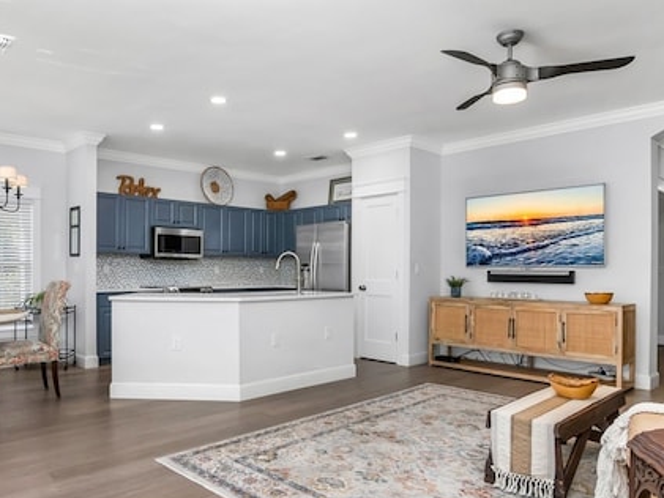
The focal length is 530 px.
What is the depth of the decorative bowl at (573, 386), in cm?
293.8
